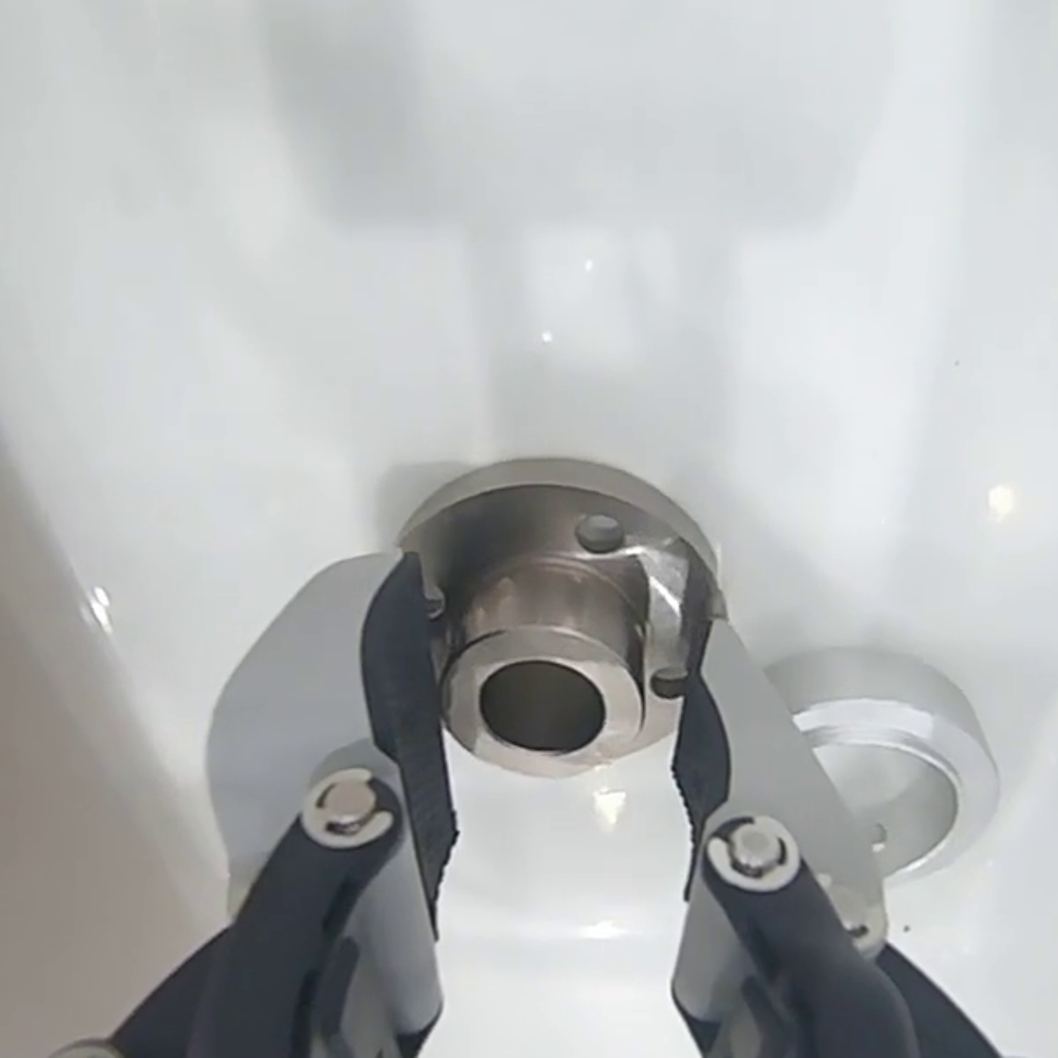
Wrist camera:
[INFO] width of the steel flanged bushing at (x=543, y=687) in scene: 4.1 cm
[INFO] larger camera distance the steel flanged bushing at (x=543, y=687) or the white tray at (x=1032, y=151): the steel flanged bushing
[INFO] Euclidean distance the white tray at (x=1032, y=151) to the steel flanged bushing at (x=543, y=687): 9.0 cm
